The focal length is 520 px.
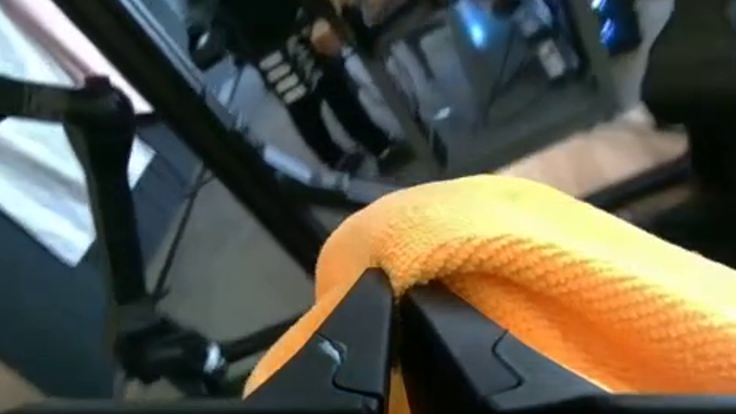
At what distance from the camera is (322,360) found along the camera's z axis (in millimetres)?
67

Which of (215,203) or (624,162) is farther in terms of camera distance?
(215,203)

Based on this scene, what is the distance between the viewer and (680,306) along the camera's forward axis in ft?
0.301

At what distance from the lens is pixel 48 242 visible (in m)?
2.195

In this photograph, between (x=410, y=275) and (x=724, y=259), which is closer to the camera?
(x=410, y=275)

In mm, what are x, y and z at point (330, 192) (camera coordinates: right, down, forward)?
(-31, -12, 426)

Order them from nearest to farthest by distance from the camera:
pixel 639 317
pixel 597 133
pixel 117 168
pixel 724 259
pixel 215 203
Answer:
pixel 639 317, pixel 724 259, pixel 117 168, pixel 597 133, pixel 215 203

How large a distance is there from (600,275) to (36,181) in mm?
2580

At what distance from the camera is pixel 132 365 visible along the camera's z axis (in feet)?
1.763

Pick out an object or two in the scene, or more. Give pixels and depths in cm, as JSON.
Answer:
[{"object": "loose orange towel", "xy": [613, 290], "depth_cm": 9.4}]

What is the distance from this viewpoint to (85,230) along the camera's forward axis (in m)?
2.339

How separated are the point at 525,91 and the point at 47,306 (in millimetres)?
2043

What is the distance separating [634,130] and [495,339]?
22.93 inches

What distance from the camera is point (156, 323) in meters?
0.557

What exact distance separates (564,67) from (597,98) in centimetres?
17.5

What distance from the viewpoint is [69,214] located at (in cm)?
229.4

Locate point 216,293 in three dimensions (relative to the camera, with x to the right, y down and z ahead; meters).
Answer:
(-0.721, 0.411, 2.469)

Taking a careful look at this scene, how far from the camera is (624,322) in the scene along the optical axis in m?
0.094
